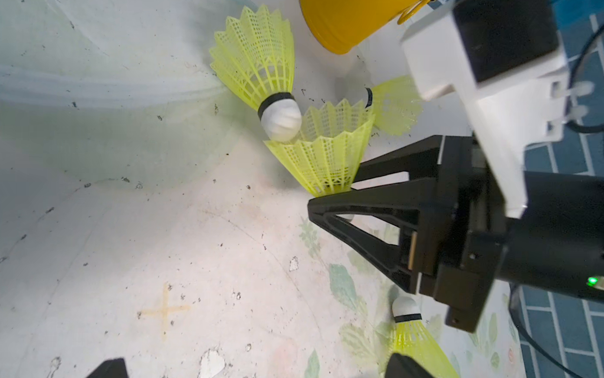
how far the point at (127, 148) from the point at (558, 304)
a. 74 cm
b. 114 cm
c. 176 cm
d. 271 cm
a
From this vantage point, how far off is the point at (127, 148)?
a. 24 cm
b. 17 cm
b
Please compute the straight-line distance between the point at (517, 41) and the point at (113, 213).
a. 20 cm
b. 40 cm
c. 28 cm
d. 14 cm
a
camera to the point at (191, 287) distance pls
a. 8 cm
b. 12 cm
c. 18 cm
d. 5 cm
c
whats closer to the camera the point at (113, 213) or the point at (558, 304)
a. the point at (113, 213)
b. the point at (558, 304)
a
